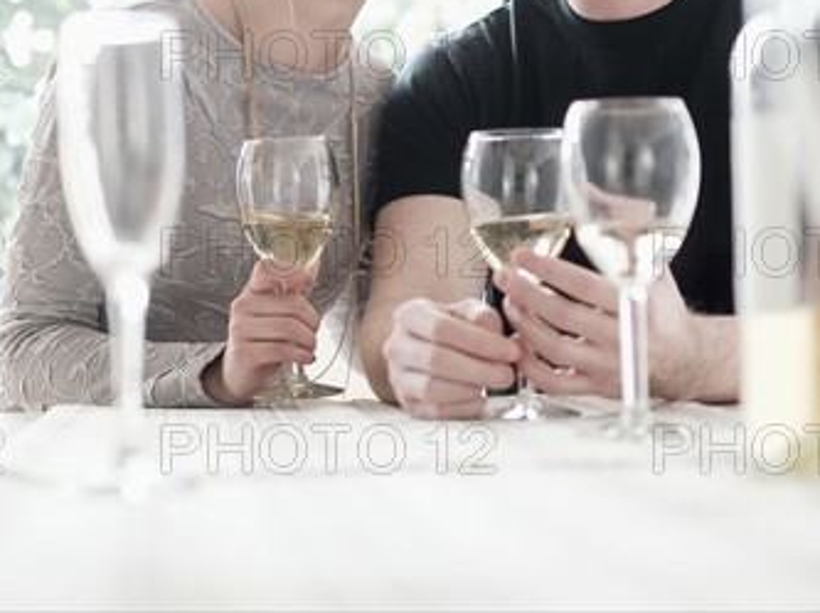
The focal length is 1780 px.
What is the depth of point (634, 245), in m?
1.137
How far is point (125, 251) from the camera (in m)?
0.883
